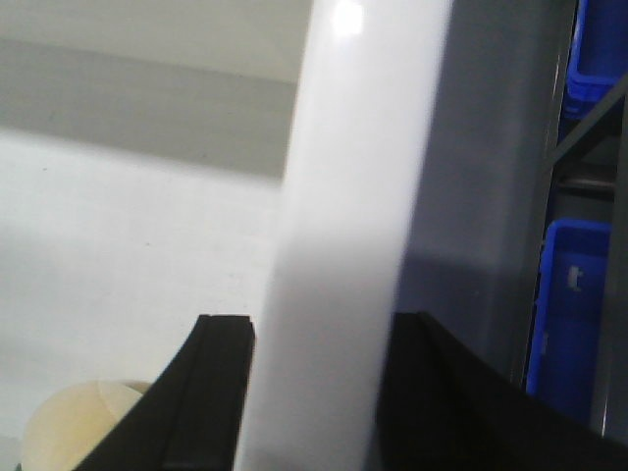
> Give me the depth of the spot at <486, 169>. No need to be exact.
About 1.12 metres.
> Going by depth from the camera, is the spot at <535, 352> the nearer one relative to the spot at <155, 401>? True or false?
False.
> What's the depth of the spot at <436, 48> in this frame? No need to be exact.
About 0.08 metres.
> Quick one: depth of the spot at <421, 445>? No need to be exact.
About 0.07 metres.
> Checking: how far is the spot at <105, 338> from my camera right now? No need to be exact.
About 0.31 metres.
> what's the real distance the spot at <436, 48> to the spot at <421, 445>
No need to be exact.
About 0.06 metres.
